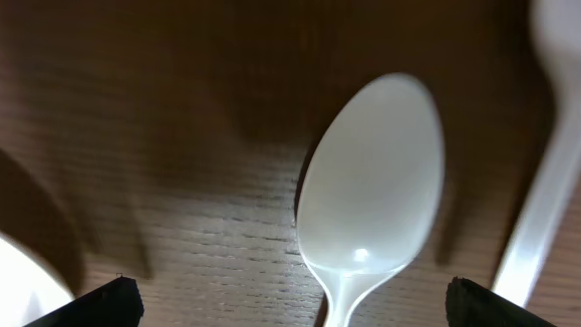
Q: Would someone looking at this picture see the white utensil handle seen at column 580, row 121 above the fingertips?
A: Yes.
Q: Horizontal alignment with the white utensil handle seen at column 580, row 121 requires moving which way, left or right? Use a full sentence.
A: Measured against the claw, the white utensil handle seen at column 580, row 121 lies right.
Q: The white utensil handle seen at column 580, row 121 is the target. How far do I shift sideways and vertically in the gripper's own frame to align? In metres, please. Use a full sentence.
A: To center the white utensil handle seen at column 580, row 121 on the tool axis, the gripper moves 0.074 metres to the right and 0.050 metres up.
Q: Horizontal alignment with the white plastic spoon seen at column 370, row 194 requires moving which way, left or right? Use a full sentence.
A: Measured against the claw, the white plastic spoon seen at column 370, row 194 lies right.
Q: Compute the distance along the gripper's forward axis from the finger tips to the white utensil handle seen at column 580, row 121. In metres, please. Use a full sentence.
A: Ignoring sideways offset, the white utensil handle seen at column 580, row 121 is ahead of the fingertips along the gripper's axis by 0.009 metres.
